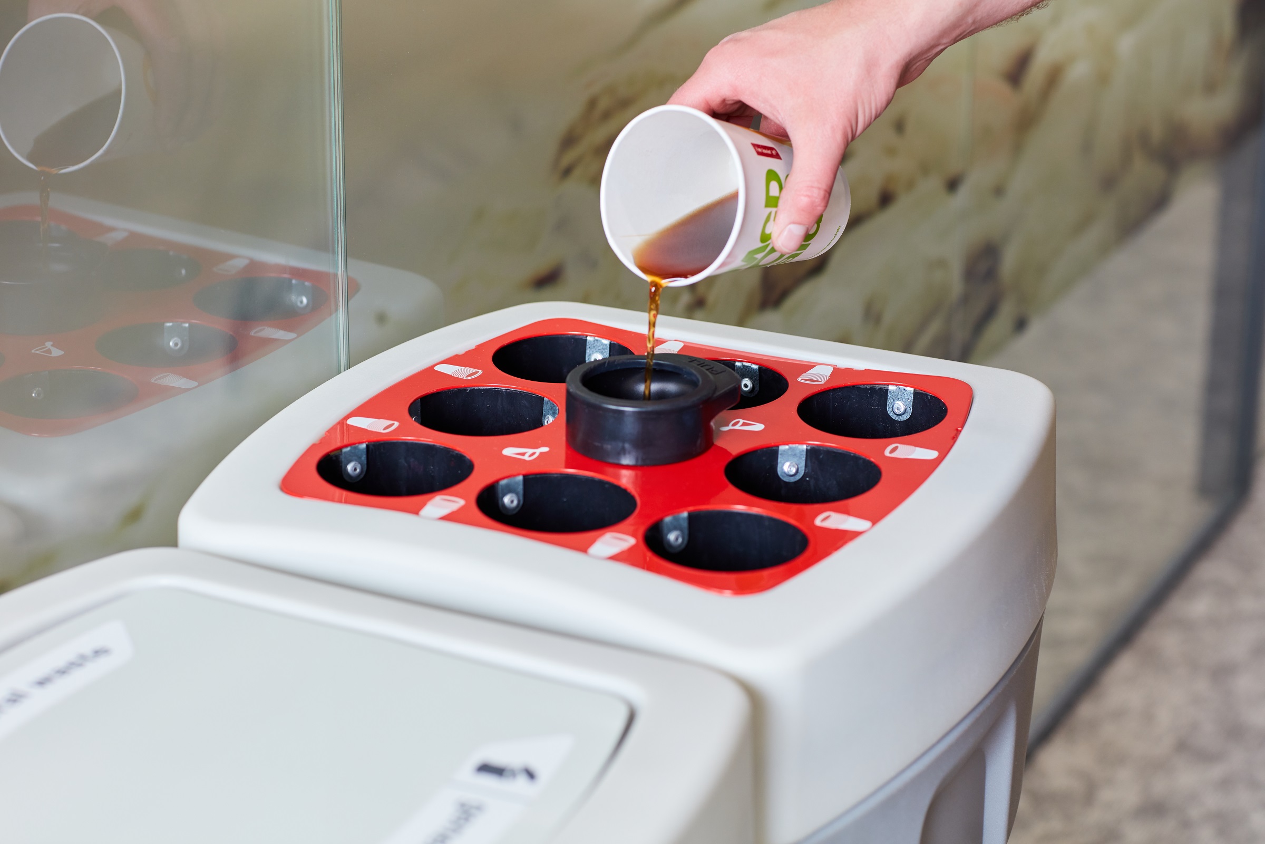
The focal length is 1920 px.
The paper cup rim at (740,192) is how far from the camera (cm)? 88.5
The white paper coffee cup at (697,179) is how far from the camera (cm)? 96.6
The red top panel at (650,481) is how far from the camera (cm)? 85.4
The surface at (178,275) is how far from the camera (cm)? 95.3
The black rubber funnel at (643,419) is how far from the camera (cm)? 85.1
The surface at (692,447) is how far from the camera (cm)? 87.1
